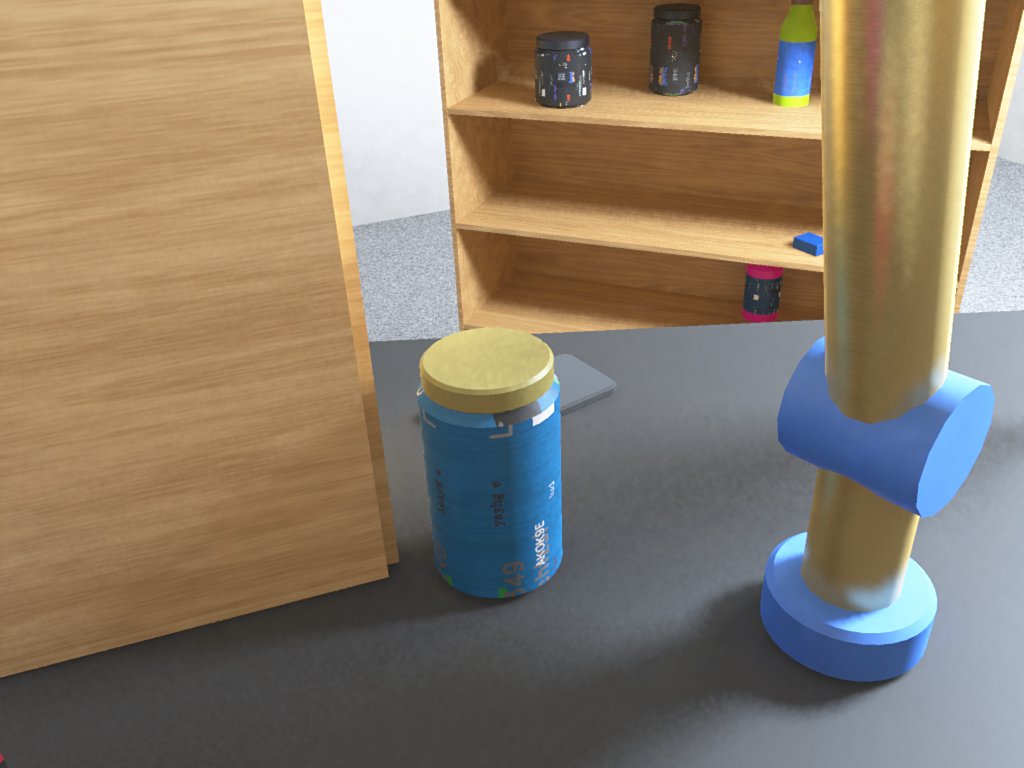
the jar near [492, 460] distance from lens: 18.5 inches
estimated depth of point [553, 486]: 19.9 inches
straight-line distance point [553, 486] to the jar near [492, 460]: 2.0 inches
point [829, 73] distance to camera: 12.4 inches
